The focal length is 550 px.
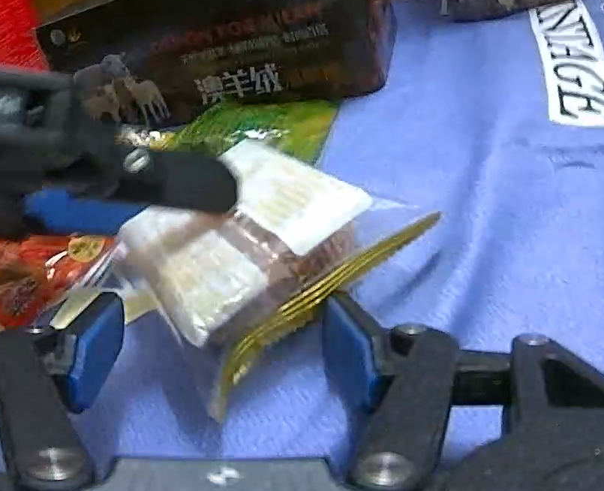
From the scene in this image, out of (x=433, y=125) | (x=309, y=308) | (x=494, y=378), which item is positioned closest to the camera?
(x=494, y=378)

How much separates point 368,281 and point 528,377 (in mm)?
92

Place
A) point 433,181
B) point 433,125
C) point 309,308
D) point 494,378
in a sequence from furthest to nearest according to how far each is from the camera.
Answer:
point 433,125 → point 433,181 → point 309,308 → point 494,378

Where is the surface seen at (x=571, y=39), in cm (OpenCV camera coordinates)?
(13.9, -9.6, 24.3)

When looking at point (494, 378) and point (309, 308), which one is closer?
point (494, 378)

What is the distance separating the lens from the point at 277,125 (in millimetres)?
264

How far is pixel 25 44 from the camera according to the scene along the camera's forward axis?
0.47 m

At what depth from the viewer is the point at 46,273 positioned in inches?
8.88

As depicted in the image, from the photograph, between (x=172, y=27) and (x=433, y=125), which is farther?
(x=172, y=27)

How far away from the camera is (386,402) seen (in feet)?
0.25

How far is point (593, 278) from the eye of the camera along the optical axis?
14.3 cm

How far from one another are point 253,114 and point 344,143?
58mm

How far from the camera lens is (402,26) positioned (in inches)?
13.63

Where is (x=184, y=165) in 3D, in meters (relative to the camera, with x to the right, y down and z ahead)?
(-0.030, -0.020, 0.140)

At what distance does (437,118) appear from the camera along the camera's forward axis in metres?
0.23

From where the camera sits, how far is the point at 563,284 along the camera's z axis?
14.6cm

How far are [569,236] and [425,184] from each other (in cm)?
5.9

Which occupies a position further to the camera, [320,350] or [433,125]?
[433,125]

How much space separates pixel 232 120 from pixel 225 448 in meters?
0.18

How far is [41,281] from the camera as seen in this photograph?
22.3 centimetres

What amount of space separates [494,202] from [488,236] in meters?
0.01

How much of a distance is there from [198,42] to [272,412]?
0.21m

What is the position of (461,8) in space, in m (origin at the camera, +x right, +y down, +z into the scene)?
(0.105, -0.144, 0.319)
